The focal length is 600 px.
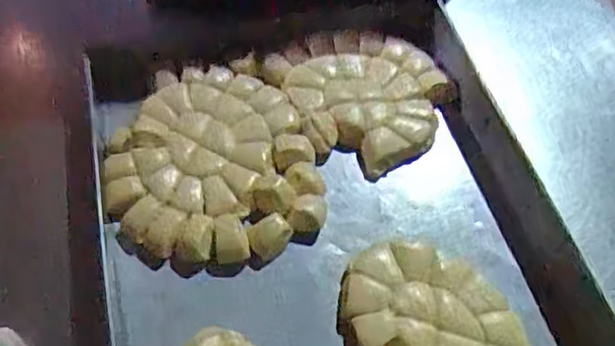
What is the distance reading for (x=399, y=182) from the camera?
2.121 ft

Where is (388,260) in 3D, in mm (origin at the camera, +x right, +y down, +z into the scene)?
(73, 82, 581)

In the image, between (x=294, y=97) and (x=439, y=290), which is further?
(x=294, y=97)

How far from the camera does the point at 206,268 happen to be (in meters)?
0.561

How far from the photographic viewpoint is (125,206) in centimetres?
57.2

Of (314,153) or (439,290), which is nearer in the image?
(439,290)

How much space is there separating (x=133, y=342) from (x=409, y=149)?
0.343 metres

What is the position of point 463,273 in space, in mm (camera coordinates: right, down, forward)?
(140, 93, 582)

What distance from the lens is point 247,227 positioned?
584 millimetres

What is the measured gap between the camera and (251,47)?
66.6 centimetres

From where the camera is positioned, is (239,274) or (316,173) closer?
(239,274)

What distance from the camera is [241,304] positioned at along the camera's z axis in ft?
1.812

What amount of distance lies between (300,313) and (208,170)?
169 mm

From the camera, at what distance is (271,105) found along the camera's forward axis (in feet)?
2.156

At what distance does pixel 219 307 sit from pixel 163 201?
0.117m

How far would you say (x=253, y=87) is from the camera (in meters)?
0.667

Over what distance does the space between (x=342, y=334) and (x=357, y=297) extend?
0.036 metres

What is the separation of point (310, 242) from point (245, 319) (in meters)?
0.097

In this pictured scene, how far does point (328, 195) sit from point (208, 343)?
0.197 m

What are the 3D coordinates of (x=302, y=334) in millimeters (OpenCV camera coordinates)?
(-6, 145, 546)

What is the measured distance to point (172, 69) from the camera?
0.684 m
